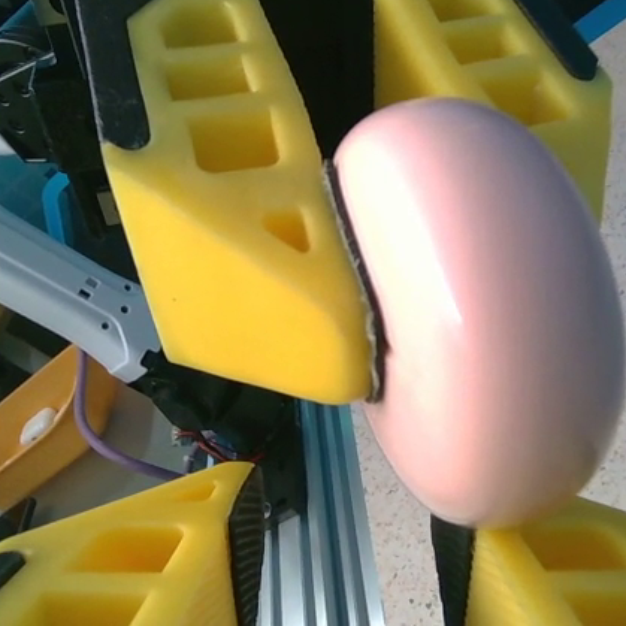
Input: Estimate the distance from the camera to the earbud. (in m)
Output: Its depth is about 0.051 metres.
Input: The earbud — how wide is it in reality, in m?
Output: 0.021 metres, roughly.
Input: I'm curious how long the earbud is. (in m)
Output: About 0.044 metres, I think.
